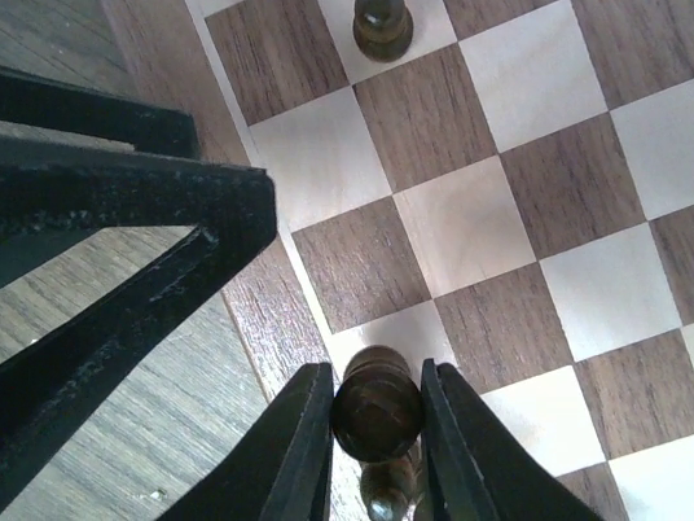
Seen from the gripper's frame, the fingertips reach the dark pawn seen at (383, 22) by moving 0.1 centimeters to the right, 6.2 centimeters up and 4.0 centimeters forward.
